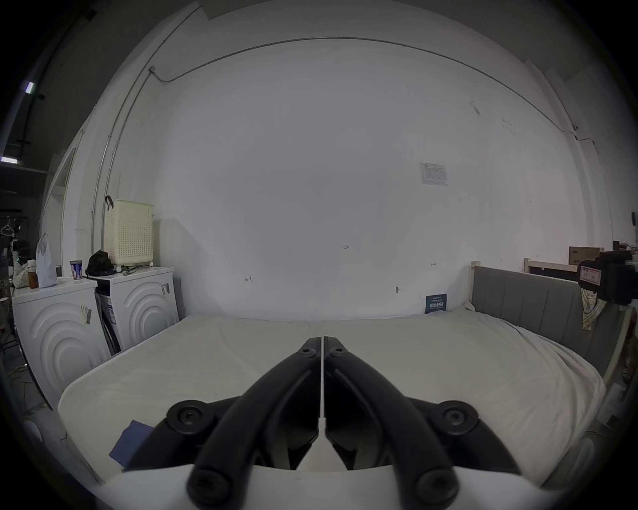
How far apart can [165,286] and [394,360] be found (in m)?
1.434

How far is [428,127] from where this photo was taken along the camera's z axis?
1.093 metres

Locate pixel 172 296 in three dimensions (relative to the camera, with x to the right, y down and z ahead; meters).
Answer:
(-1.063, 0.296, 1.081)

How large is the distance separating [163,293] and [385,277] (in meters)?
1.504

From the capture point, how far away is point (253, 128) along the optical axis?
3.787 feet

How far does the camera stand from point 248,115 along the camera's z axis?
1.148m

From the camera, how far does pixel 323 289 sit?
1180mm

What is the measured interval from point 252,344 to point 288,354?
19.5 cm

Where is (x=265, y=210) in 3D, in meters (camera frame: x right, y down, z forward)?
(-0.356, -0.299, 1.182)

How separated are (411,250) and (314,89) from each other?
142.5 centimetres

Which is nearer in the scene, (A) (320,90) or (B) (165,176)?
(A) (320,90)

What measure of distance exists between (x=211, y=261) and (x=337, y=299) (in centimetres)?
92.3

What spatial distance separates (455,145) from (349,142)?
891 millimetres

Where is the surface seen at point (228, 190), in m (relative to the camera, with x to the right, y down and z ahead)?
(-0.639, -0.463, 1.187)

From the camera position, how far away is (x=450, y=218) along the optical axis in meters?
1.124

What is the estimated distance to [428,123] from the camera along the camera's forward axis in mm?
1091

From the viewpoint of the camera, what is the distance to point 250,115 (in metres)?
1.148

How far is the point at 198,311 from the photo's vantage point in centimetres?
123.7

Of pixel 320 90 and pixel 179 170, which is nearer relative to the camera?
pixel 320 90

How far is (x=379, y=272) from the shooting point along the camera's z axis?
1162 mm

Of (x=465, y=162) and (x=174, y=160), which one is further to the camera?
(x=174, y=160)
